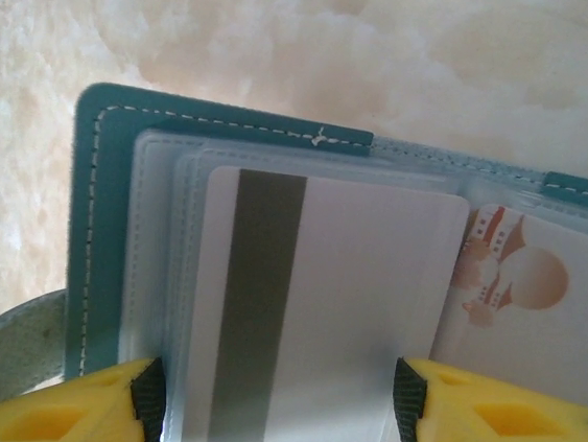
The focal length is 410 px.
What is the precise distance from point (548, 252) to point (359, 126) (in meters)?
0.057

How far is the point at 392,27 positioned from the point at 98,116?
8.0 cm

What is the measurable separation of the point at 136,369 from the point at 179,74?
0.395ft

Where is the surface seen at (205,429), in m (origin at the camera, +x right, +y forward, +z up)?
(-0.018, 0.084, -0.043)

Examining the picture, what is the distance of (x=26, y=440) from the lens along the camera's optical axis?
0.064 metres

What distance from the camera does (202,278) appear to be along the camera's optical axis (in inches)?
2.93

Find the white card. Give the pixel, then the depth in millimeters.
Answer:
(361,315), 89 millimeters

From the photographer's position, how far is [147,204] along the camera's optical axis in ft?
0.243

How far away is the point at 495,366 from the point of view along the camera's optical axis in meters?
0.093

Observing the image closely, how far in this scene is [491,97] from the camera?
9.8 centimetres

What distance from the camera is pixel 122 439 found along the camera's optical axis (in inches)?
2.74

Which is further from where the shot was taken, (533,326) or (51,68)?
(51,68)

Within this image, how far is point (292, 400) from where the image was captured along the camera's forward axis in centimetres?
9.0

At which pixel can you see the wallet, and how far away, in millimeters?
[91, 231], 74 millimeters

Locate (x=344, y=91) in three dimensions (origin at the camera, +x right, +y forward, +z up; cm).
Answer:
(1.4, 12.0, 3.8)

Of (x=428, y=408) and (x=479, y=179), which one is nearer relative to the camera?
(x=428, y=408)

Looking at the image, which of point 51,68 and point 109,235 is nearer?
point 109,235

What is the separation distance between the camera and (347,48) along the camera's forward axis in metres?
0.119
